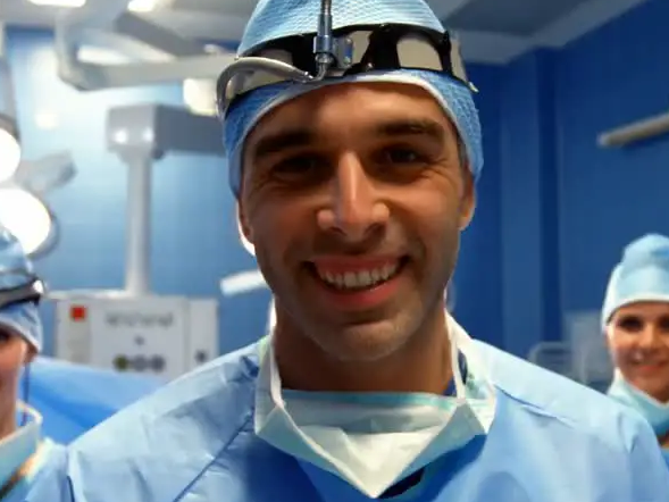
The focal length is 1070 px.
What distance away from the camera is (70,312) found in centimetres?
320

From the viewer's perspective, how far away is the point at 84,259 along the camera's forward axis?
4.46 m

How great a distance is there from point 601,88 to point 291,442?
12.4 ft

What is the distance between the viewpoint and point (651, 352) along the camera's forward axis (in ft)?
7.47

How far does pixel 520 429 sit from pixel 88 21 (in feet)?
4.37

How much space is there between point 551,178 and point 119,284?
194cm

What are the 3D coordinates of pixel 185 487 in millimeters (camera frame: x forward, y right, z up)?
(977, -135, -216)

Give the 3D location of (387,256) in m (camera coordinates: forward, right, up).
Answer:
(0.92, 0.05, 0.00)

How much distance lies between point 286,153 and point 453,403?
0.94 ft

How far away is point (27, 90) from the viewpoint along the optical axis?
4.54m

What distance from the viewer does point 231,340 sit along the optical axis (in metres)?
4.56

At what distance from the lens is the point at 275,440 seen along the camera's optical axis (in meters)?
0.98

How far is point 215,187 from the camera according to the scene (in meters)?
4.65

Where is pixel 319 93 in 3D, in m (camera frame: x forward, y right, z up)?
(0.92, -0.01, 0.14)

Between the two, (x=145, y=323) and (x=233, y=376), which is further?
(x=145, y=323)

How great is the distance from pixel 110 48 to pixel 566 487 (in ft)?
5.45

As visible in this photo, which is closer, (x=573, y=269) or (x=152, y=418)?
(x=152, y=418)

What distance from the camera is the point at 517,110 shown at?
495 cm

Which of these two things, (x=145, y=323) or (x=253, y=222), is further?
(x=145, y=323)

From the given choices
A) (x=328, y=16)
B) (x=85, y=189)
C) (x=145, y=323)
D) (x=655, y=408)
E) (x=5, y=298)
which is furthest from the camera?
(x=85, y=189)

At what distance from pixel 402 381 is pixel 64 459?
32 centimetres

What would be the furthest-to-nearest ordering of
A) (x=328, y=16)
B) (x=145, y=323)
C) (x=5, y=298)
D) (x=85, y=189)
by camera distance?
(x=85, y=189) > (x=145, y=323) > (x=5, y=298) > (x=328, y=16)

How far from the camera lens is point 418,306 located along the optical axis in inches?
37.3
